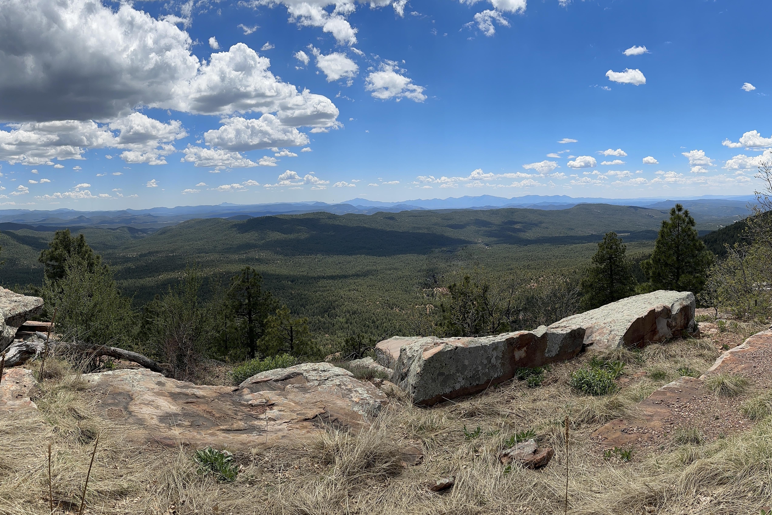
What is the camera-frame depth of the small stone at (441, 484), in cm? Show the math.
Edges: (429, 489), (454, 478)
True size across the view ≈ 32.4 cm
Size in pixels = √((454 - 429)² + (489 - 478)²) = 27 px
Focal length ≈ 410 px
Depth = focal length · true size / size in pixels = 410 · 32.4 / 27 = 492.0 cm
